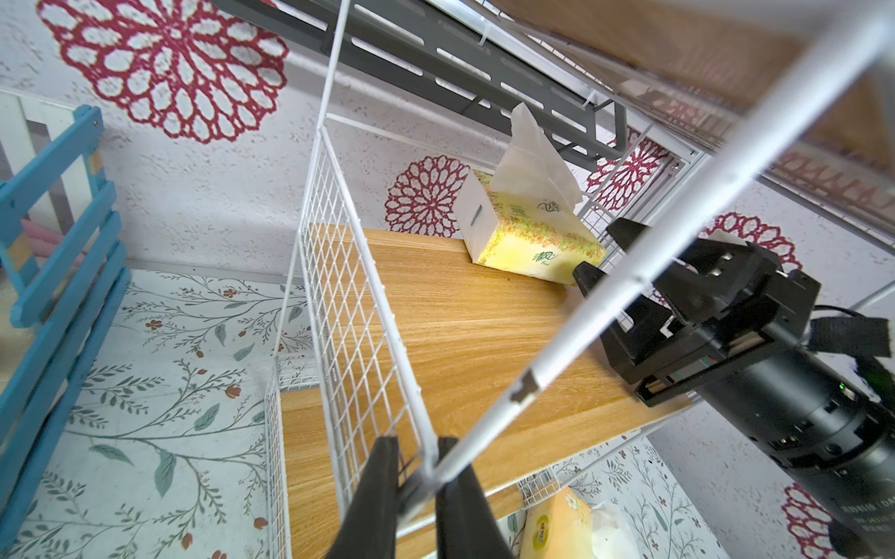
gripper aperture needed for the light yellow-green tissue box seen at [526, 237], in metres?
0.066 metres
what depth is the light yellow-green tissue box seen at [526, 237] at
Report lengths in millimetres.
241 millimetres
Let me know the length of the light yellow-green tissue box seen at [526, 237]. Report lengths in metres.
0.131 metres
